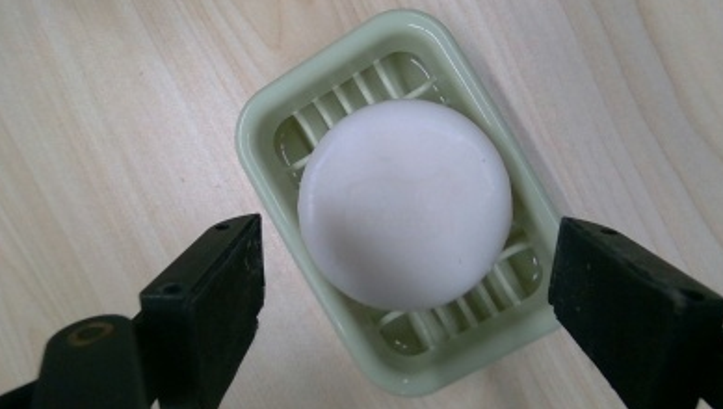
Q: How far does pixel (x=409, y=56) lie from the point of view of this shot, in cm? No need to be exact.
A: 14 cm.
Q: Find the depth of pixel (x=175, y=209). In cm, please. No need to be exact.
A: 18 cm.
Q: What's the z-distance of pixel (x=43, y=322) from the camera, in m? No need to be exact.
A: 0.19 m.
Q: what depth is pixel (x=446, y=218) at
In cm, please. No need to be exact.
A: 12 cm.
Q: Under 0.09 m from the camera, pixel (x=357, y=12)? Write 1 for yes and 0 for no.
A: 0
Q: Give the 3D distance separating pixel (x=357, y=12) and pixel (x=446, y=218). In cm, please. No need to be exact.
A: 10 cm.
